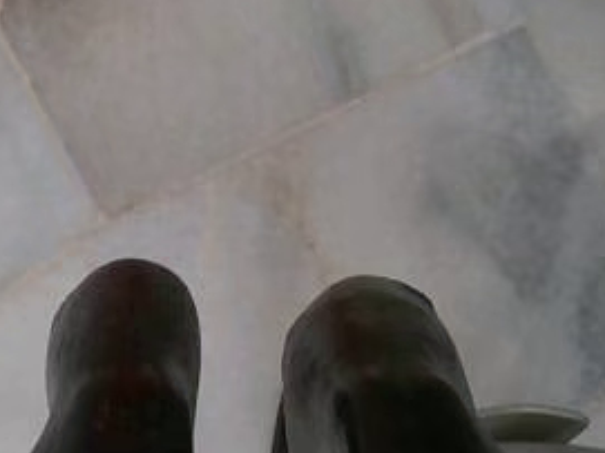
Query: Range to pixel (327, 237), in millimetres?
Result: Roughly 669 millimetres.
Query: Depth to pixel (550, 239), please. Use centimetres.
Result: The depth is 69.2 centimetres.
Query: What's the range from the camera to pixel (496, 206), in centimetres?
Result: Roughly 68.9 centimetres from the viewpoint.
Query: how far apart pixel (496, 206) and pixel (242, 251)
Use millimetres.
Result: approx 188 millimetres
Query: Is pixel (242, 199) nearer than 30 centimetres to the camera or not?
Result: No
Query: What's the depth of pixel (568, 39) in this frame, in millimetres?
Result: Estimated at 710 millimetres.
